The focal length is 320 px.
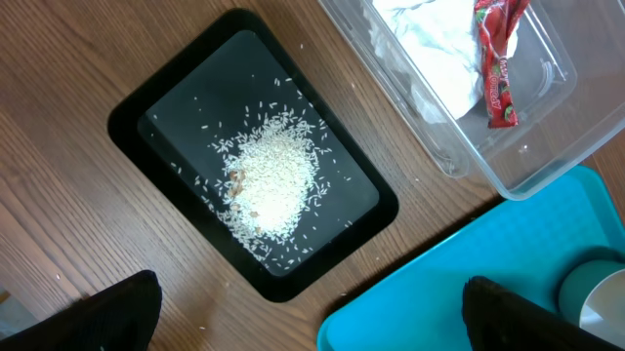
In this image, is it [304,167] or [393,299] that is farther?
[393,299]

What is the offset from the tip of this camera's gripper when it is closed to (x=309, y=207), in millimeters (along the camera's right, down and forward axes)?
(-5, 3, 282)

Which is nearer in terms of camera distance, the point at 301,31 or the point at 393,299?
the point at 301,31

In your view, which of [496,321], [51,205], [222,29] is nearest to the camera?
[496,321]

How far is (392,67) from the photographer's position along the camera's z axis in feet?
1.113

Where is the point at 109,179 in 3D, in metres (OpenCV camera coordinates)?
(-0.229, 0.004, 0.353)

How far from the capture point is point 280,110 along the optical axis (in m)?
0.352

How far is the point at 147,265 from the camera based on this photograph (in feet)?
1.241

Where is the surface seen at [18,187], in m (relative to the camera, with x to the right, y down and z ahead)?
(-0.327, 0.012, 0.347)

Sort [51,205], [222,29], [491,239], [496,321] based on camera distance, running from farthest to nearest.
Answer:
1. [491,239]
2. [51,205]
3. [222,29]
4. [496,321]

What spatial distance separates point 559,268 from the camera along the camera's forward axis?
42.2 centimetres

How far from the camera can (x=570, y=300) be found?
402mm

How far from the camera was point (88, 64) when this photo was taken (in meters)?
0.327

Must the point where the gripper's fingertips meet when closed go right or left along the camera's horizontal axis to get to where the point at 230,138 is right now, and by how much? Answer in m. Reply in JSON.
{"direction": "left", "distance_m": 0.091}

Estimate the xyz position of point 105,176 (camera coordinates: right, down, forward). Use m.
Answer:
(-0.233, 0.000, 0.352)

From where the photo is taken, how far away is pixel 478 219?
387mm

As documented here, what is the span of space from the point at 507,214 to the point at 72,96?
52.2 centimetres

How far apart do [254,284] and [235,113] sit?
0.684 feet

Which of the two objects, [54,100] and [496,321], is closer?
[496,321]

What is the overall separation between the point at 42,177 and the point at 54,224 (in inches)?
2.17

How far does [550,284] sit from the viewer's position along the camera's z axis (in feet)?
1.399

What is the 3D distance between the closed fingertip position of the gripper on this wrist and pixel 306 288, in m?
0.321

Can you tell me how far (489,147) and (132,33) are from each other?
0.418 m

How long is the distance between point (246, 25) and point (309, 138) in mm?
136

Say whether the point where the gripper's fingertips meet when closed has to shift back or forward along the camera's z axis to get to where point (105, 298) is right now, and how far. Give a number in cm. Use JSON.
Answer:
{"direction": "back", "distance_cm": 2.3}

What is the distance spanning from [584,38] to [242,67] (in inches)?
14.03

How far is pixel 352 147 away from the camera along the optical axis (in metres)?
0.368
